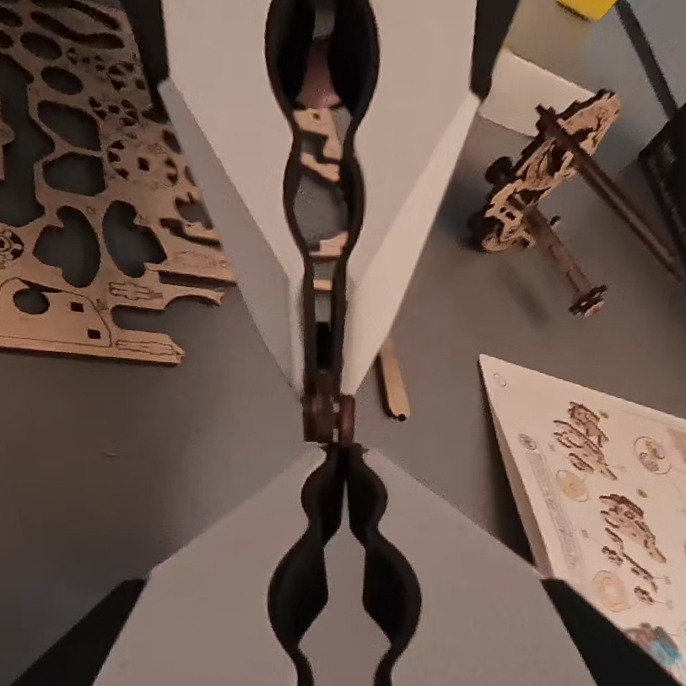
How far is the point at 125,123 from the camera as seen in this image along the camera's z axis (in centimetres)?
26.8

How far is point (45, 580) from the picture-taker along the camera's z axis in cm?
15.7

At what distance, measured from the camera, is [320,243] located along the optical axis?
0.901ft

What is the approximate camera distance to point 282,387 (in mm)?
230

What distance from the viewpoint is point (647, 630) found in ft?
0.70

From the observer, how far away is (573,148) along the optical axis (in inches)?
11.13

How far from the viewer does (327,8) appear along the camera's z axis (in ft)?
0.61

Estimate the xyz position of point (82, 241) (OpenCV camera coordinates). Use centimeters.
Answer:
(-8.2, -2.8, 23.0)

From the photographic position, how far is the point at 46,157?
0.24 metres

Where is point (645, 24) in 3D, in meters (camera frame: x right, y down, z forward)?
(0.261, -0.256, 0.662)

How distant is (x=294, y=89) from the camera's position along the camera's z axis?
0.19 metres
